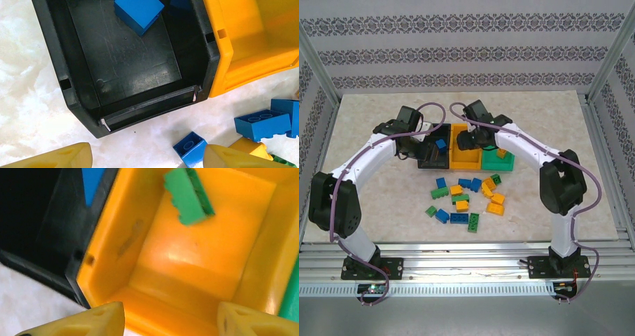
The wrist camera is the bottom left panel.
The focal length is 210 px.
Along the tool's pointing axis, how far past the tip is the green brick @ (188, 194)? (Unit: cm) Format: JSON
Answer: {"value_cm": 10.1}
In tool terms, how much left/right and up/down until the tool tip points at the green brick @ (188, 194)? (Unit: cm) Format: JSON Positive means right and down.
Answer: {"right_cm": 1.5, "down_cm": -2.5}
